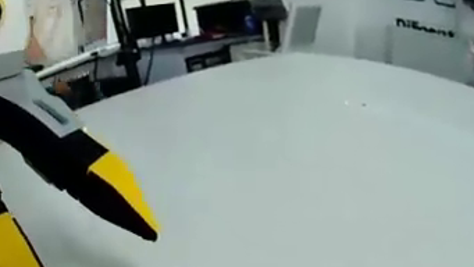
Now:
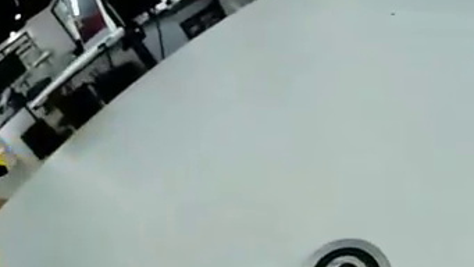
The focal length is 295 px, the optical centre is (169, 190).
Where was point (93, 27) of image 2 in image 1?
[95, 34]
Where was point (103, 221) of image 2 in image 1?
[23, 205]
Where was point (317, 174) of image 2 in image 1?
[202, 221]
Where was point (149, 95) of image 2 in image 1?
[115, 113]
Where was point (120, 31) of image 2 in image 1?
[116, 46]
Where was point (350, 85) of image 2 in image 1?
[281, 156]
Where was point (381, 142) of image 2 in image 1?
[276, 212]
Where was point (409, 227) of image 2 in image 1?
out of view
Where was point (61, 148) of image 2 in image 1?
hidden
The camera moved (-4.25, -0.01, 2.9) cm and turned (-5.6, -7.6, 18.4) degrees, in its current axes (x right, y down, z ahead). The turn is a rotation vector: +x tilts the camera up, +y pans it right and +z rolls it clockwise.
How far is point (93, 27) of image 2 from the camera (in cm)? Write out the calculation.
In image 1: (95, 34)
Lens distortion: too large to triangulate
Estimated depth ≈ 62.6 cm
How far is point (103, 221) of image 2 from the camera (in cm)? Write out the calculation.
In image 1: (23, 205)
Lens distortion: too large to triangulate
Estimated depth ≈ 26.2 cm
